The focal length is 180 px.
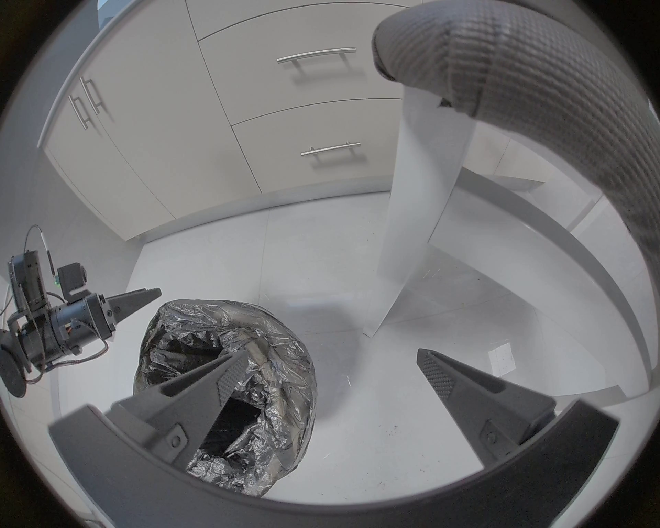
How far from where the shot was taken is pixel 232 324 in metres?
0.152

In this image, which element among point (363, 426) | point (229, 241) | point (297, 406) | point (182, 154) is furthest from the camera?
point (229, 241)

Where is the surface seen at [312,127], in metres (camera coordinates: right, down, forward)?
(-0.044, -0.331, 0.364)

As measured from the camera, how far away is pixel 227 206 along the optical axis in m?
0.598

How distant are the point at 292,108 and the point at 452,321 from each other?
0.632m

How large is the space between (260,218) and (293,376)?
0.598m

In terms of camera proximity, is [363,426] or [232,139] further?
[232,139]

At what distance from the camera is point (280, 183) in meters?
0.495

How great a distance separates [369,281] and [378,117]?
0.415 m

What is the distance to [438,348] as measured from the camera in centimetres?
35.1

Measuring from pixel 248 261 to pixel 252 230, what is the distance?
0.134 m

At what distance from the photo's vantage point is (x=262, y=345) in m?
0.148

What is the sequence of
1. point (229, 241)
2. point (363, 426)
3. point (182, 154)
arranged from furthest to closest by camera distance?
point (229, 241) > point (182, 154) > point (363, 426)

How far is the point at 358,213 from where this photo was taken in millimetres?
579

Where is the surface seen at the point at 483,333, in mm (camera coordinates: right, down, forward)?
(385, 175, 345)

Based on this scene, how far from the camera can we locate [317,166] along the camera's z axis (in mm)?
461

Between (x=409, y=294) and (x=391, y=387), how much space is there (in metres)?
0.226

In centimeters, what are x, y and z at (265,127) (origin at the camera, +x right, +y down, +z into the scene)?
(-15.6, -32.8, 34.7)

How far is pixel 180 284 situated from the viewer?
1.693 feet

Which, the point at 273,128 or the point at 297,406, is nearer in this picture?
the point at 297,406

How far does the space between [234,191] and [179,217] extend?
0.891 feet

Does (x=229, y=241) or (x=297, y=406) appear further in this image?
(x=229, y=241)

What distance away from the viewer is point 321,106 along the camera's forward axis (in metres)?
0.322
